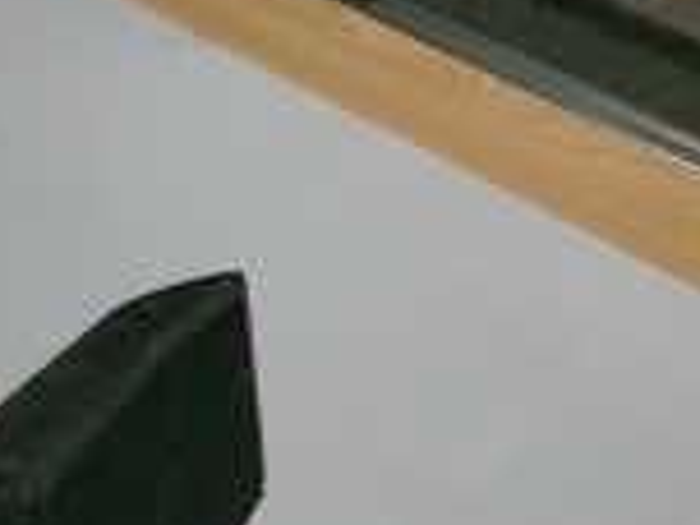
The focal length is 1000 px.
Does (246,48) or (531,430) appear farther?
(246,48)

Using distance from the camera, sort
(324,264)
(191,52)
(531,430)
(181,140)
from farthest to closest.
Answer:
(191,52), (181,140), (324,264), (531,430)

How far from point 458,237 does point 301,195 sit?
0.259 ft

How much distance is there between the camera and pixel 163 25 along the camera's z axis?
1.920 ft

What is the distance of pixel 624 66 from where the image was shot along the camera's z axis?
1.467m

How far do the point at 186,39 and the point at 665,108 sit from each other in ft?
3.263

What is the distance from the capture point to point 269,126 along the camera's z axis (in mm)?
530

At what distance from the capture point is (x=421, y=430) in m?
0.411

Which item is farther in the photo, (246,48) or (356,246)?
(246,48)

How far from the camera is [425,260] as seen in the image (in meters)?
0.467

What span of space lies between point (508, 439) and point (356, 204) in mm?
145

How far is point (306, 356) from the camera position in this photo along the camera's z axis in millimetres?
438

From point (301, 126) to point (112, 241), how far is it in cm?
10.9

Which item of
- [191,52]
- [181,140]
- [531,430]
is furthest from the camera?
[191,52]

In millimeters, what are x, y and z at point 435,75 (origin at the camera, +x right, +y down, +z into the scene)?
(50, -107, 575)

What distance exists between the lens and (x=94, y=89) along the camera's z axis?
554 mm

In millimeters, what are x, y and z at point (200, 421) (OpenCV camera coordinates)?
(-12, 13, 90)

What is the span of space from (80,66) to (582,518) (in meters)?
0.356

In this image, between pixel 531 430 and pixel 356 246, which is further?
pixel 356 246

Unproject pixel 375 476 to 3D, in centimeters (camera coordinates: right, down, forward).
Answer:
(1.1, 8.4, 40.0)

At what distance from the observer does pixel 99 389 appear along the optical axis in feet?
0.262

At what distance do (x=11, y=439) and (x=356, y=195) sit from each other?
42.4 cm

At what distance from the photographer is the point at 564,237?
468 mm
